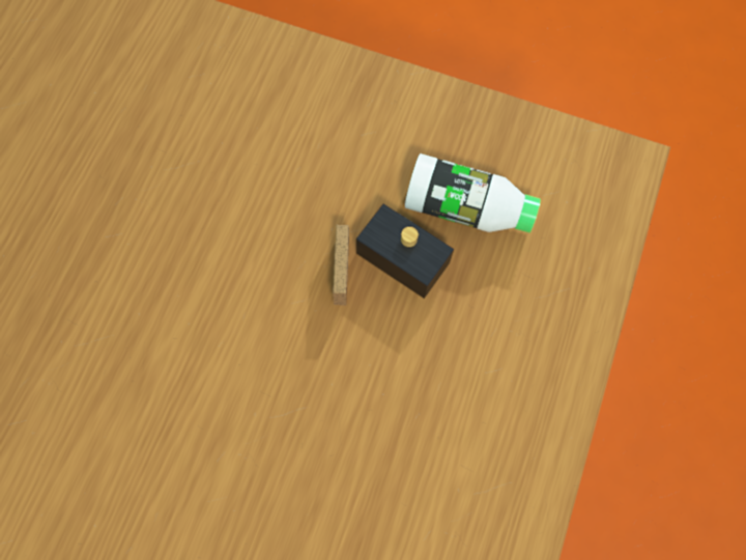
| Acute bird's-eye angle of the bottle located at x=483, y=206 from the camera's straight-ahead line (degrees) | 76 |
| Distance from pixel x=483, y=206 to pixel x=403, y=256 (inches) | 3 |
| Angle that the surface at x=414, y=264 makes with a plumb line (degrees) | 90 |
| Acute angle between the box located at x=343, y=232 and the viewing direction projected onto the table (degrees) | 2 |
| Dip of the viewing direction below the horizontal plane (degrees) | 70 |
